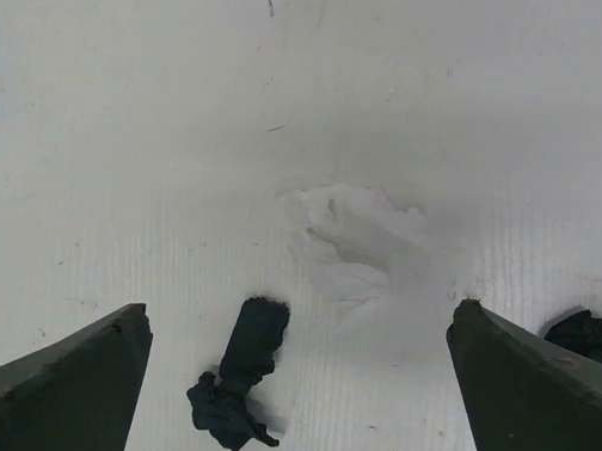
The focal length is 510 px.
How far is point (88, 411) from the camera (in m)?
0.107
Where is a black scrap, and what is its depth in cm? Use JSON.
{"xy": [220, 414], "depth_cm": 28.2}
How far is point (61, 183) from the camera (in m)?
0.319
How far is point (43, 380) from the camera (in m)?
0.089
